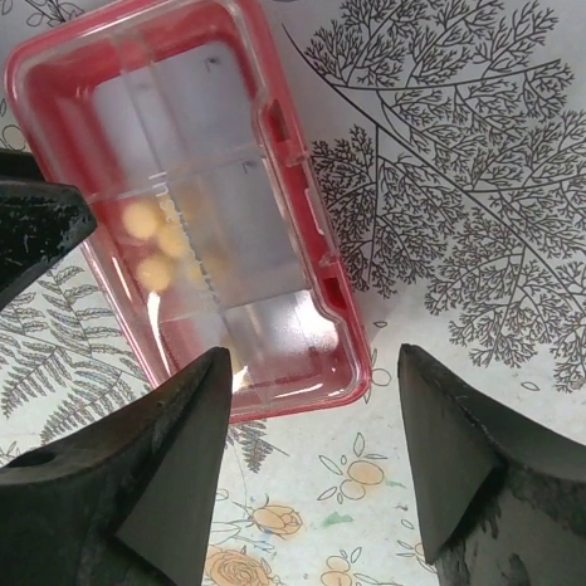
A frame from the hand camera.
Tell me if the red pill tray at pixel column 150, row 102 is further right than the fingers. no
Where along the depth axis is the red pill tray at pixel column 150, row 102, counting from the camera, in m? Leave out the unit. 0.140
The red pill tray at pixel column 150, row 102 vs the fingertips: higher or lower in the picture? higher
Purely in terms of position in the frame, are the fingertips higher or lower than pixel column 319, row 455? higher
